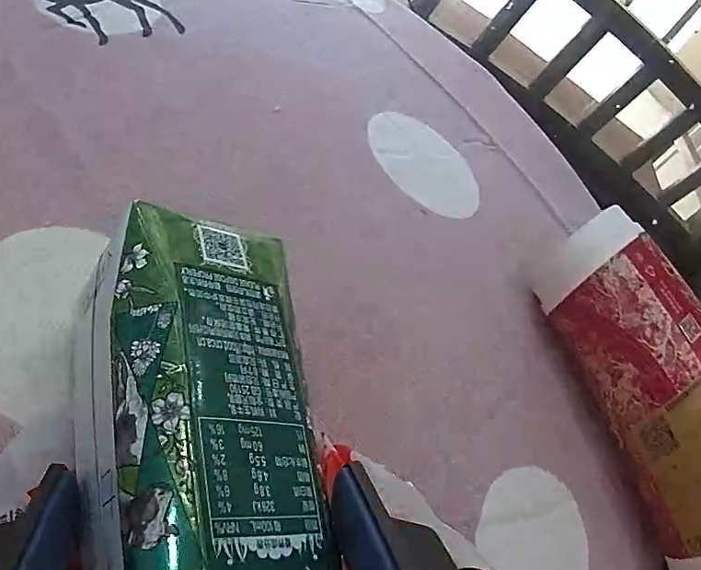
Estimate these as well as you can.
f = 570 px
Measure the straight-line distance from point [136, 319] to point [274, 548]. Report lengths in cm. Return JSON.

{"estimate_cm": 4.9}

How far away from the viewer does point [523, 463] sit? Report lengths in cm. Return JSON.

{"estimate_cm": 21.6}

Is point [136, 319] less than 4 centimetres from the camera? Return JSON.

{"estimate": false}

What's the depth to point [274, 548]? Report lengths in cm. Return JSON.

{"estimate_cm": 9.0}

